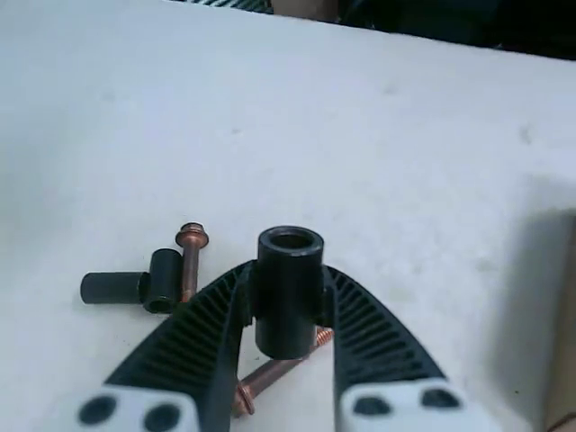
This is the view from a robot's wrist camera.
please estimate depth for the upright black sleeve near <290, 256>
Approx. 11.5 cm
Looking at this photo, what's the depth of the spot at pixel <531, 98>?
Approx. 36.5 cm
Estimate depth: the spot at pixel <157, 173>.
Approx. 32.0 cm
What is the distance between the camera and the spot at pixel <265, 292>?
Approx. 12.3 cm
